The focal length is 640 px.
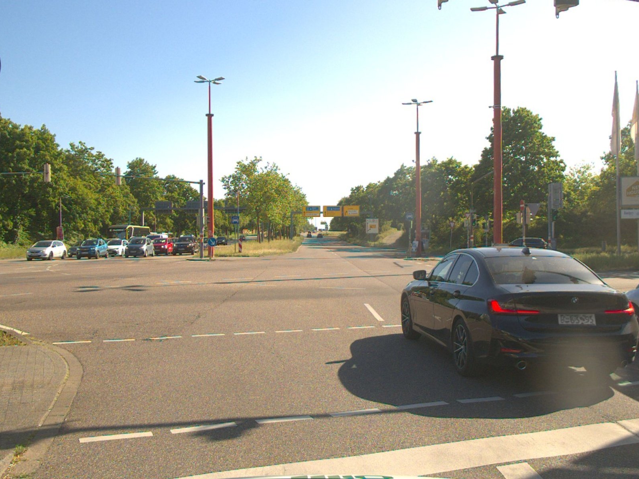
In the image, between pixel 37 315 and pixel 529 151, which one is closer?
pixel 37 315

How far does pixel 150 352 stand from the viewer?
8.85 m

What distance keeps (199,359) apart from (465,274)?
11.8 feet

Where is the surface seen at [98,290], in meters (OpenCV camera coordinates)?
(-6.39, 1.41, 18.49)

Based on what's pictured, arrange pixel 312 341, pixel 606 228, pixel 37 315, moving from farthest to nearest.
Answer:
pixel 606 228 → pixel 37 315 → pixel 312 341

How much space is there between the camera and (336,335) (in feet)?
34.7

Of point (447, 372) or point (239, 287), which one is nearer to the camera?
point (447, 372)

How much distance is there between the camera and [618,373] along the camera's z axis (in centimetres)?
719

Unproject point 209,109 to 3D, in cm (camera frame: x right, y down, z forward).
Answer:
(-820, -919, 4771)

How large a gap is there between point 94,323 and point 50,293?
6773 millimetres

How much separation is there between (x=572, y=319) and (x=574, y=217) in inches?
2637

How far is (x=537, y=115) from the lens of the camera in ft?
222

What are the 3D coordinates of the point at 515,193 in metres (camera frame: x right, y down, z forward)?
(19.34, -4.34, 63.81)

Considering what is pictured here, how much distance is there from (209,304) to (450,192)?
62.5m

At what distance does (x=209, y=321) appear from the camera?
11973 millimetres

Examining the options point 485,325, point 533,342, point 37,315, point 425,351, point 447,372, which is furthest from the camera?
point 37,315

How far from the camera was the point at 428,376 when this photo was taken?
292 inches

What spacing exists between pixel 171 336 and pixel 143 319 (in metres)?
2.28

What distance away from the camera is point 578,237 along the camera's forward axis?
6652cm

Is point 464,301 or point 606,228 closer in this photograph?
point 464,301

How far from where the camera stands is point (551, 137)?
68475mm

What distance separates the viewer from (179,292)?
1791cm

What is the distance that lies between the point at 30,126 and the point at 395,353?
65.1m
